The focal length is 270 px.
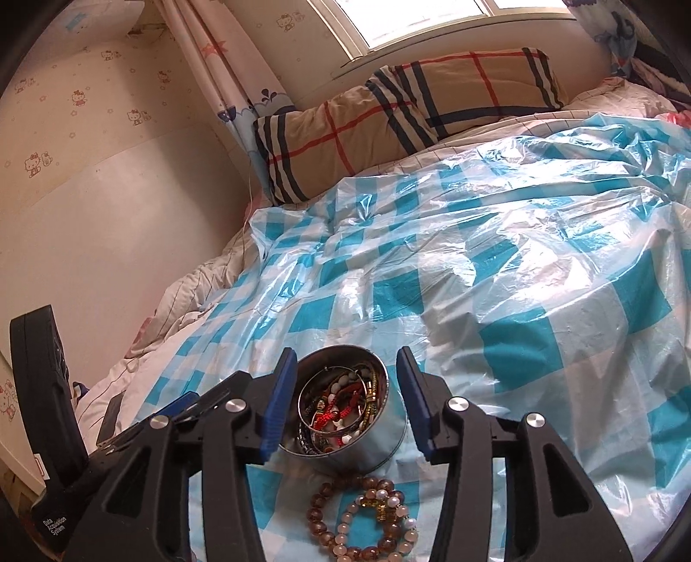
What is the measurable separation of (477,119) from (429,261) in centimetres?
69.8

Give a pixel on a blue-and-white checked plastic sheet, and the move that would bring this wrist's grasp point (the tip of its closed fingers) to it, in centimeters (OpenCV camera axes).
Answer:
(539, 329), offset (12.5, -1.1, 1.0)

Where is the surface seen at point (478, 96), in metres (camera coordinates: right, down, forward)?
(0.422, -0.623, 0.606)

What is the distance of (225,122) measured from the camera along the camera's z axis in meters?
0.813

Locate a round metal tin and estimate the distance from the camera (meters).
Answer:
(389, 445), 0.160 meters

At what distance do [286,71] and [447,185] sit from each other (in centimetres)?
93.5

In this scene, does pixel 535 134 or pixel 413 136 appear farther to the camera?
pixel 413 136

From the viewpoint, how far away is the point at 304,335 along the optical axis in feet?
1.009

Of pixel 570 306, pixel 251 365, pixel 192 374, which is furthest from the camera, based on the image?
pixel 192 374

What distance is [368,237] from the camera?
473 millimetres

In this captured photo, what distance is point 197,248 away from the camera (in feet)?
3.086

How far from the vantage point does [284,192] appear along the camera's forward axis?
95.3cm

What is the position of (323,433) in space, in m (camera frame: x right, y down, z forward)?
(-0.017, 0.103, 0.173)

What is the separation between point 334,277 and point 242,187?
108.1 cm

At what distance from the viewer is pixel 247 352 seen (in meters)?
0.338

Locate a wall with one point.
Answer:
[108, 206]

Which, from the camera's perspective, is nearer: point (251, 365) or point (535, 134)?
point (251, 365)

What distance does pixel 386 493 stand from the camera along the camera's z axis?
0.130m

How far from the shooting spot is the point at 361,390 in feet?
0.643

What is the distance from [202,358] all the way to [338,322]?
24.2cm

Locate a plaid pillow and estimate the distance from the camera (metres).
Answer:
[389, 112], 0.722 metres
